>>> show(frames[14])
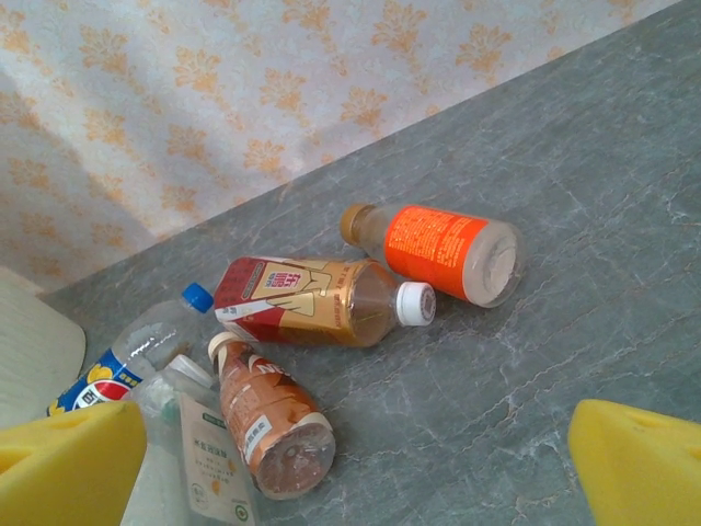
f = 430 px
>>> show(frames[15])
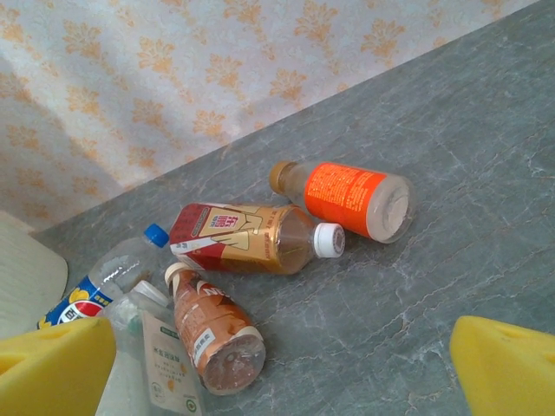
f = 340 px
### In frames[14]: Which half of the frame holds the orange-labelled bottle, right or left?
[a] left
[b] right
[b]

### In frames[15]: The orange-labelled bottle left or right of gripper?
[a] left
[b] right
[b]

